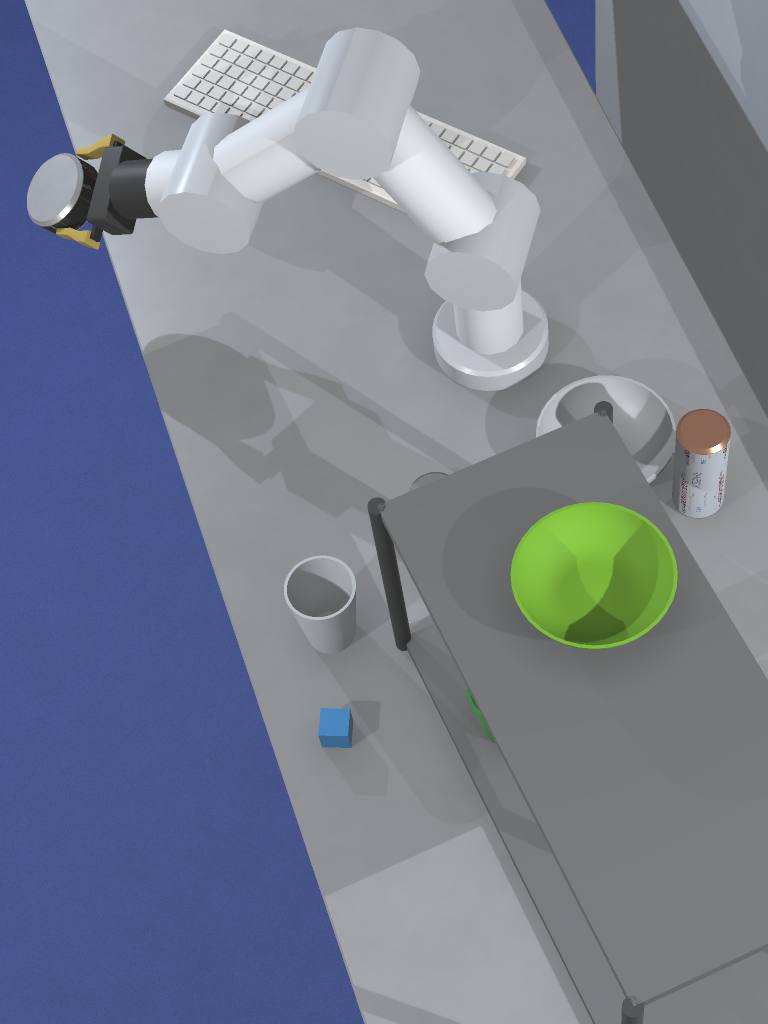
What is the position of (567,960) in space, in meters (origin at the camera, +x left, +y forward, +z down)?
(-0.168, 1.753, 0.410)

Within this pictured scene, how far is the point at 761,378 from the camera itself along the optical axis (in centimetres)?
277.0

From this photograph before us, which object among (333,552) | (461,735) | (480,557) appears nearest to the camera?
(480,557)

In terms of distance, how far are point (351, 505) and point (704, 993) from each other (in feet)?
2.054

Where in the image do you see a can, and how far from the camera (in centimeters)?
[61, 193], 206.6 centimeters

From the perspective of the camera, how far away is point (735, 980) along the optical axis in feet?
5.673

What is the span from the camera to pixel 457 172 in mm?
1878

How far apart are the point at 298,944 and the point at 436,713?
866 millimetres

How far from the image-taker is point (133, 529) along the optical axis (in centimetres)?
301.5

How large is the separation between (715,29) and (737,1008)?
130.5 cm

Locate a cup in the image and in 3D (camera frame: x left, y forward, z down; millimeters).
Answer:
(323, 597), at (61, 1947, 87)

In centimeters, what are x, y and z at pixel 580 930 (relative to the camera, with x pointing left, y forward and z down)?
(-18.1, 176.6, 38.5)

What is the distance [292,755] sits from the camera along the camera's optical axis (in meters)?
1.896

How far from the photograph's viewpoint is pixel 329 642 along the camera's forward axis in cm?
191.8

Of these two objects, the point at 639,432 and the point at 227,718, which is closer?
the point at 639,432

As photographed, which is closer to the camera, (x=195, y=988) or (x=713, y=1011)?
(x=713, y=1011)

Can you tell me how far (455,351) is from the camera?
2077 mm

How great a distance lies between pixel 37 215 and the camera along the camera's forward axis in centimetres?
208.0

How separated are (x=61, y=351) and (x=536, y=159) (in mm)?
1205
